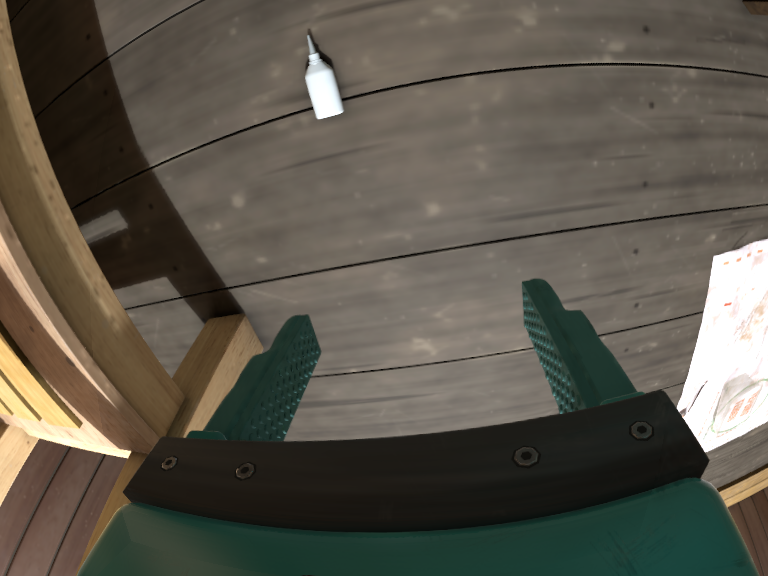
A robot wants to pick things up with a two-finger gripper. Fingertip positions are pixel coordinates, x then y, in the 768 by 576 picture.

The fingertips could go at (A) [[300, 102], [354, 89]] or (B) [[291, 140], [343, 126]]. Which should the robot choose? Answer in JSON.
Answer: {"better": "A", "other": "misses"}

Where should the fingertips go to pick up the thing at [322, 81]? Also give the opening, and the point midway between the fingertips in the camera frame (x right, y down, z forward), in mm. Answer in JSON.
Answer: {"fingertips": [[297, 83], [345, 68]], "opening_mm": 52, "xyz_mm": [-63, -213, 330]}

